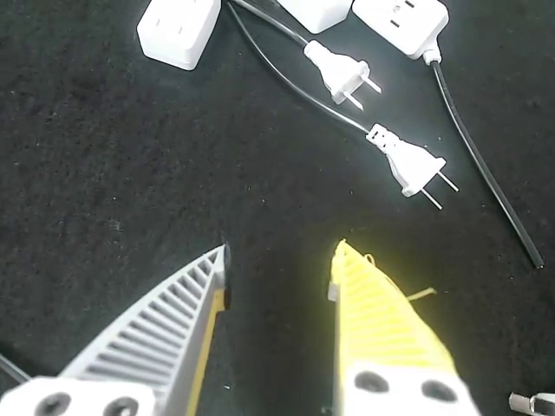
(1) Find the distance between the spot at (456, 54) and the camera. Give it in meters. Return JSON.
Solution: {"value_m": 0.242}
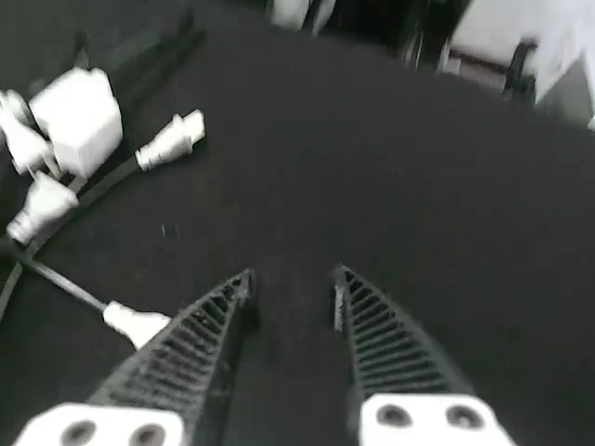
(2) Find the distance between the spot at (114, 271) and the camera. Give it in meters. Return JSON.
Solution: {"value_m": 0.248}
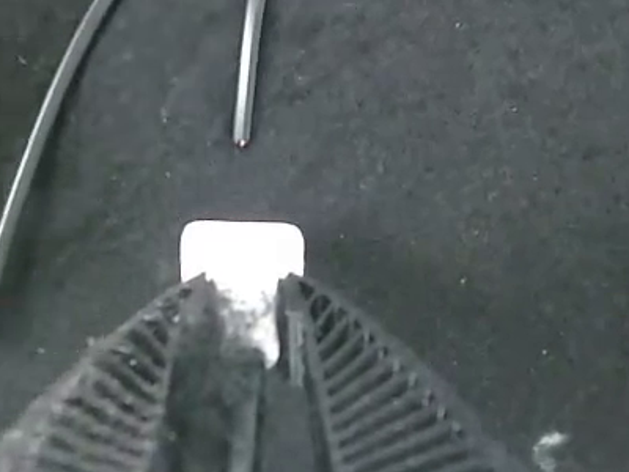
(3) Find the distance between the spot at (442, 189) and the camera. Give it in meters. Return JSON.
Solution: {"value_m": 0.194}
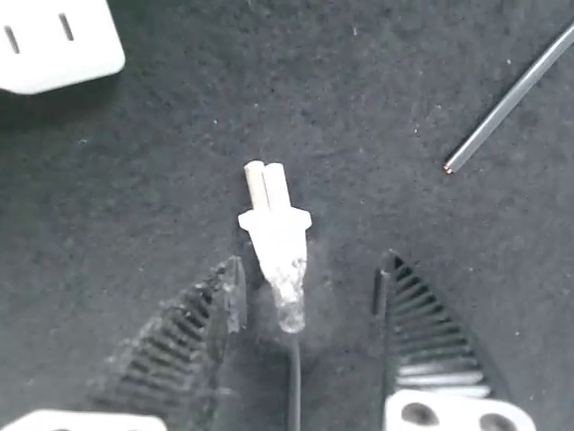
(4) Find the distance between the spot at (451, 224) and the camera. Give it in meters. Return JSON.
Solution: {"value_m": 0.157}
